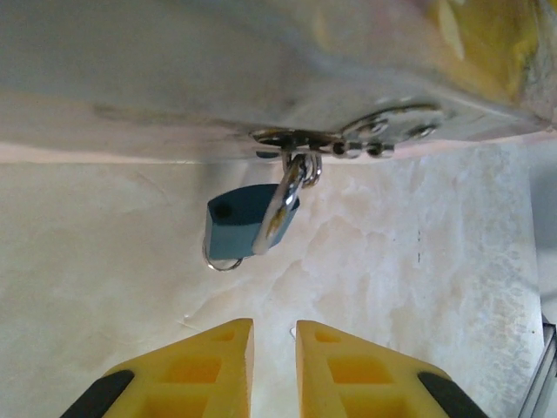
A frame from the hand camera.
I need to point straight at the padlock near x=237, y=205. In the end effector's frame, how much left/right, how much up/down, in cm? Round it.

1 cm to the left, then 3 cm up.

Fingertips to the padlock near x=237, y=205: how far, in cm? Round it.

4 cm.

